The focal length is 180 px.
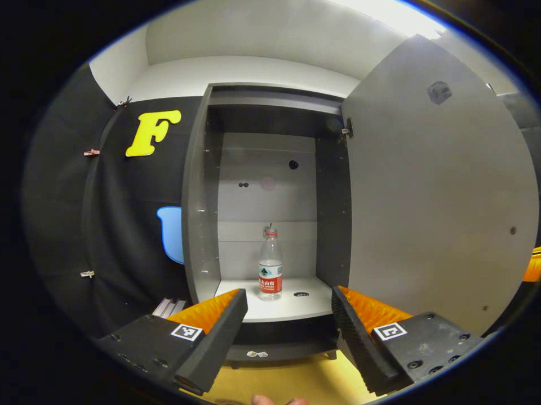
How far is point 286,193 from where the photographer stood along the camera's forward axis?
25.14 inches

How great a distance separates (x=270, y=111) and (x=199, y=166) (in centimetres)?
24.2

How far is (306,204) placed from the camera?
0.65 meters

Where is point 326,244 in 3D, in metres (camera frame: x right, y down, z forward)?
(0.172, 0.150, 0.523)

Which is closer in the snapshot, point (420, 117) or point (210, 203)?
point (420, 117)

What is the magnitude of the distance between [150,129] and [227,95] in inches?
25.63

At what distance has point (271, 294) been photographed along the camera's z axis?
43.4 centimetres

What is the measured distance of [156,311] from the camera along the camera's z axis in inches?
15.26

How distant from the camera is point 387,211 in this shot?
261 millimetres

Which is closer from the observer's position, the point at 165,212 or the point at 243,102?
the point at 243,102

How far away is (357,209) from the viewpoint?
1.172 feet

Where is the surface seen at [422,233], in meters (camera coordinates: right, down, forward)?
(0.210, 0.050, 0.181)

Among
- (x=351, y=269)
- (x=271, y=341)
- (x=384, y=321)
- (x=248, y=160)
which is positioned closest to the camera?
(x=384, y=321)

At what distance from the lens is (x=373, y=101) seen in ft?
0.89

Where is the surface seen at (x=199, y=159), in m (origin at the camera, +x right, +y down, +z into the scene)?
(-0.158, -0.107, 0.365)

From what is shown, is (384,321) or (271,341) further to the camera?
(271,341)

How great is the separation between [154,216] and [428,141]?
0.92 metres

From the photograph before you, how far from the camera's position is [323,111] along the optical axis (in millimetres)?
400

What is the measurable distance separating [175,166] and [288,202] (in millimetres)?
544

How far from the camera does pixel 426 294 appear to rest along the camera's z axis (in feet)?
0.48

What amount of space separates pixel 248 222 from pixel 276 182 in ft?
0.62

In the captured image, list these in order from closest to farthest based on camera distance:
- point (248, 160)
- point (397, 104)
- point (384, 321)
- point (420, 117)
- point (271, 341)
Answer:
point (384, 321)
point (420, 117)
point (397, 104)
point (271, 341)
point (248, 160)

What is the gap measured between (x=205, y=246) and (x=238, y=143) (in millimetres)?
434
